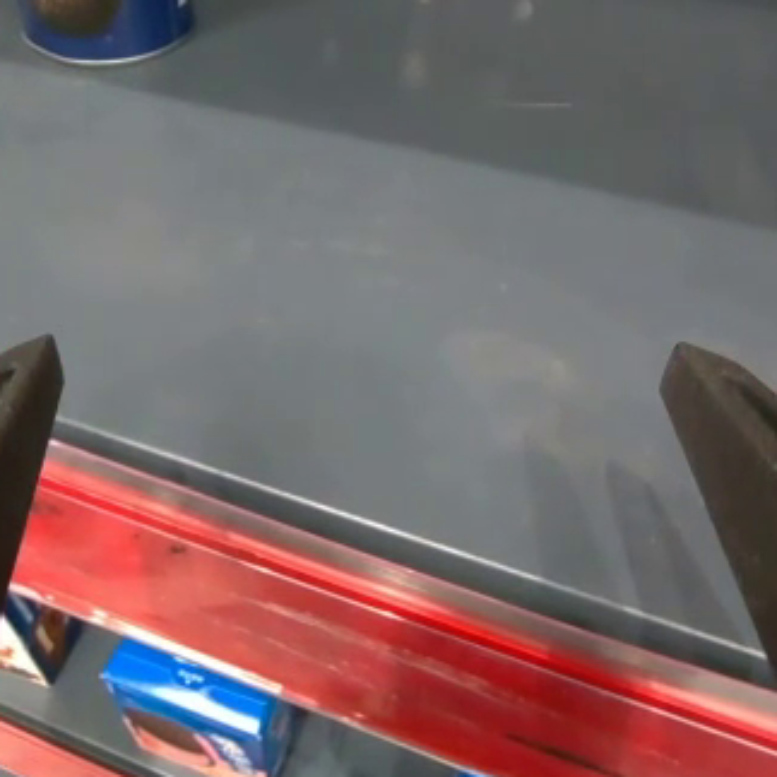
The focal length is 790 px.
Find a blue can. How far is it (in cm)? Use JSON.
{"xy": [104, 6], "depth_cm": 25.6}
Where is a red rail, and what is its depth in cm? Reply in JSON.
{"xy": [590, 722], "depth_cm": 15.2}
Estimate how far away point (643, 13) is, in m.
0.294
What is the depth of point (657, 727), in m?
0.146
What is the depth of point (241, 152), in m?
0.235
